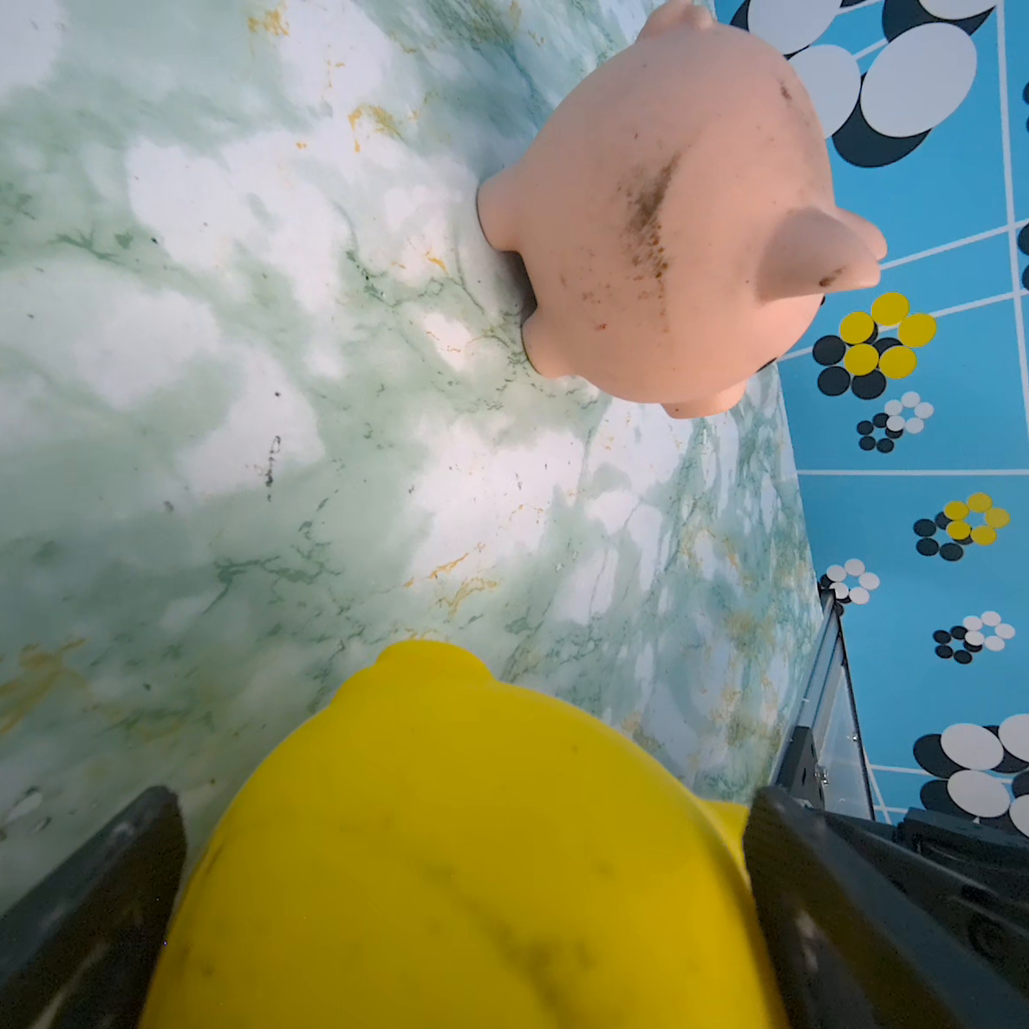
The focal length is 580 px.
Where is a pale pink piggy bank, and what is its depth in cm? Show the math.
Location: (680, 232)
Endpoints: (563, 100), (779, 355)
Size in the image = sqrt((779 - 563)^2 + (355 - 100)^2) = 334 px
Physical size ≈ 10.2 cm
Distance from the camera = focal length * physical size / size in the image = 580 * 10.2 / 334 = 17.7 cm
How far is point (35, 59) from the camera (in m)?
0.104
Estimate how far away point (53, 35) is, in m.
0.107
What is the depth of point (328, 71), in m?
0.156
